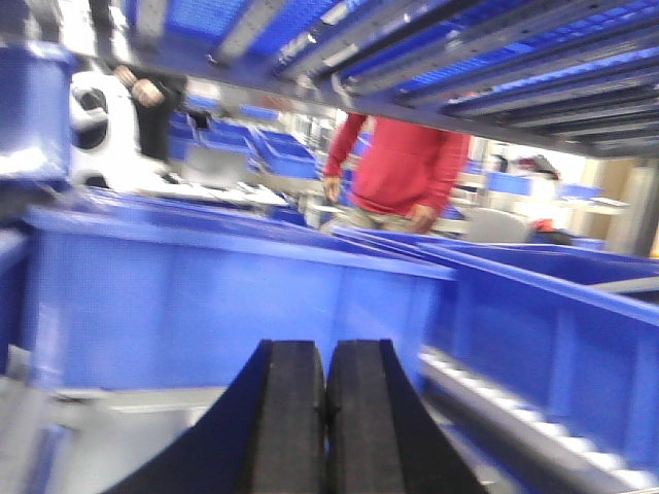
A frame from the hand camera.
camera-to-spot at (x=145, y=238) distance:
0.514 meters
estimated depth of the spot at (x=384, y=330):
0.672 meters
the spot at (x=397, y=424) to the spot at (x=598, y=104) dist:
1.069 meters
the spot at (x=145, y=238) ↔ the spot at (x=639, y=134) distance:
1.146 meters
